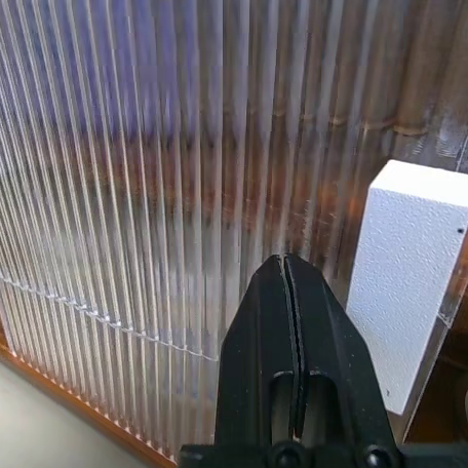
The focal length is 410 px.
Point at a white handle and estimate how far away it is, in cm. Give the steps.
Pixel: (416, 269)
Edges: (349, 289), (439, 308)
Size in the image = √((439 − 349)² + (308 − 289)²) = 92 px
Physical size ≈ 1.7 cm
Depth = focal length × physical size / size in the image = 410 × 1.7 / 92 = 7.6 cm
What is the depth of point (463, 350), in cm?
10.6
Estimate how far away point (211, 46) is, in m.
0.120
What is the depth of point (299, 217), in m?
0.121
